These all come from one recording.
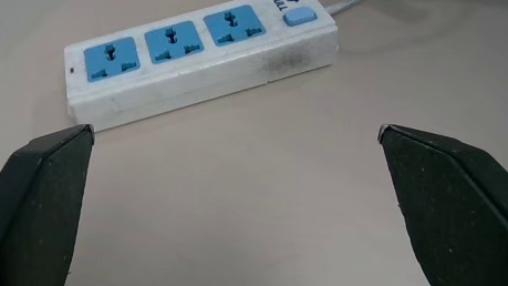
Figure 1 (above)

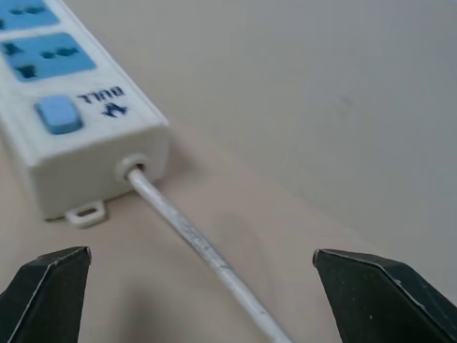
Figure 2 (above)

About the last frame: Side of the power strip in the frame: left.
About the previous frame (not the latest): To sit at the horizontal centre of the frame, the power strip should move right.
